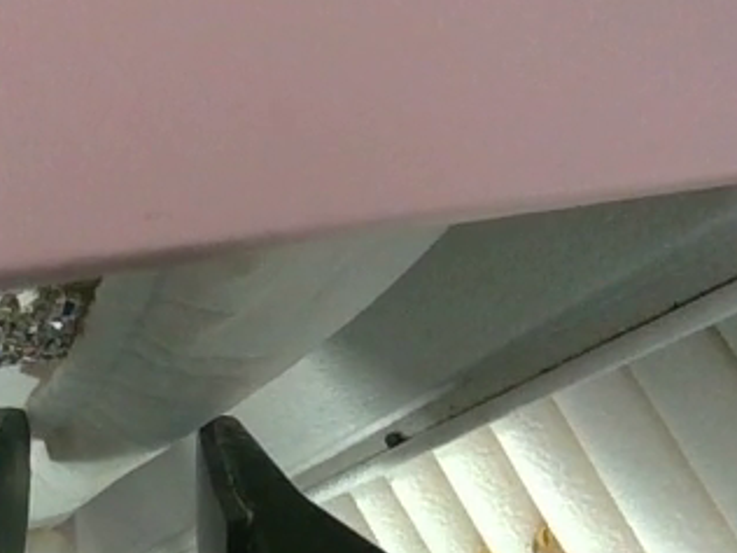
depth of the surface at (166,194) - 6.4 cm
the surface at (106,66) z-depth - 6.5 cm
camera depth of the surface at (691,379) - 13.1 cm
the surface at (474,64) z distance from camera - 8.6 cm
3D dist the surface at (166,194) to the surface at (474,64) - 3.3 cm
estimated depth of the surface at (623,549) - 14.6 cm
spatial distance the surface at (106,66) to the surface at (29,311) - 4.6 cm
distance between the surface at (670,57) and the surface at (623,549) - 7.3 cm
